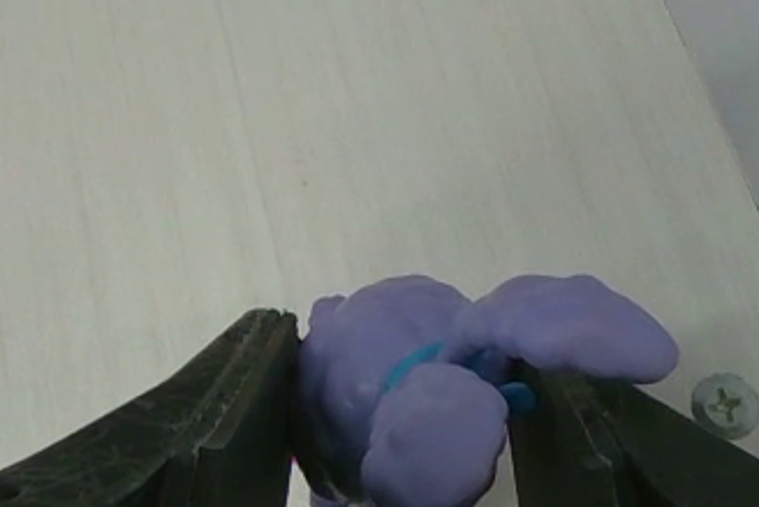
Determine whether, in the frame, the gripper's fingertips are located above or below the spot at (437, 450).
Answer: The gripper's fingertips appear above the spot at (437, 450) in the frame.
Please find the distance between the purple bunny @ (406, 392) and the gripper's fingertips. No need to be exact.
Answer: The purple bunny @ (406, 392) is 4 cm away.
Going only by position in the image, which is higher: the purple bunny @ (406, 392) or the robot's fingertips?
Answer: In the image, the robot's fingertips appear higher than the purple bunny @ (406, 392).
